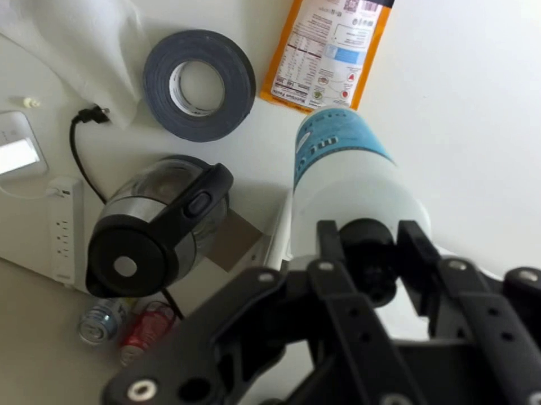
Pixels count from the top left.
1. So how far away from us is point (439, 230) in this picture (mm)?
Maybe 670 millimeters.
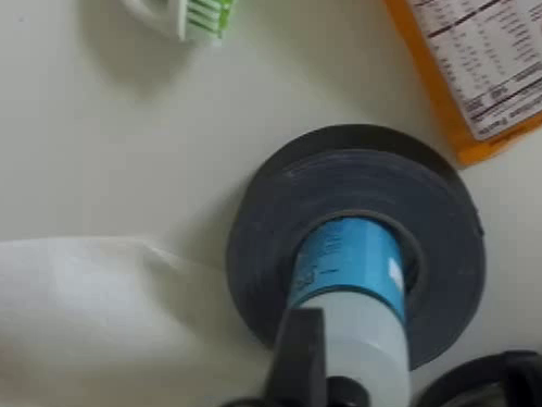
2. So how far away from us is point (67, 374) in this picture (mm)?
Maybe 555 millimeters.
